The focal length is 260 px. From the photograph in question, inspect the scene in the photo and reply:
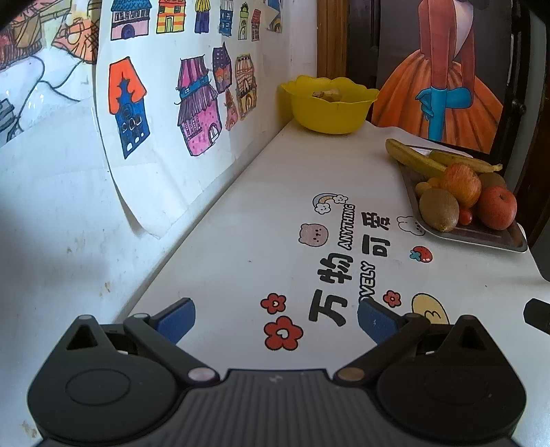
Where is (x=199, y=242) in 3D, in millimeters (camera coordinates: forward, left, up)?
(272, 85, -5)

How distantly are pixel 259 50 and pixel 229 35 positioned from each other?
0.12 m

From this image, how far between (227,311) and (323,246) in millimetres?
123

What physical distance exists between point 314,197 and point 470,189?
228 millimetres

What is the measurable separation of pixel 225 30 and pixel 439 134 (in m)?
0.91

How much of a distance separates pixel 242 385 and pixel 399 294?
0.21m

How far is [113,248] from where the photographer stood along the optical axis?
18.0cm

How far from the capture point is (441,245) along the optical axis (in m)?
0.27

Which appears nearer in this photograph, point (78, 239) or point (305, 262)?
point (78, 239)

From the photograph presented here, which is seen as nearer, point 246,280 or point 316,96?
point 246,280

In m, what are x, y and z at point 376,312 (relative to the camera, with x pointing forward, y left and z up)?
(0.110, -0.047, -0.035)

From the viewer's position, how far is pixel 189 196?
25.6 centimetres

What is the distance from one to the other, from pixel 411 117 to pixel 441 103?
0.474 feet

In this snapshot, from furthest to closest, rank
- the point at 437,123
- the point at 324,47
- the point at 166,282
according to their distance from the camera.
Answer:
the point at 437,123
the point at 324,47
the point at 166,282

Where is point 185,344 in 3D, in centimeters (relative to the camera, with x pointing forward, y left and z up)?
(18.5, 7.4, -8.6)

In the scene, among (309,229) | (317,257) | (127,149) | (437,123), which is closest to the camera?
(127,149)

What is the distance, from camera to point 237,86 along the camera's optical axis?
12.73 inches

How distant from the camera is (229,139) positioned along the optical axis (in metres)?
0.33

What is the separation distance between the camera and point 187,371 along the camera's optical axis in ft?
0.20

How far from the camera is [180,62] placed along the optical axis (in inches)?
7.70

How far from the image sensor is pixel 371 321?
0.11 meters

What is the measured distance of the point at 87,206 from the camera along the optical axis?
146 millimetres

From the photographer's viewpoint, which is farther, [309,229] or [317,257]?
[309,229]
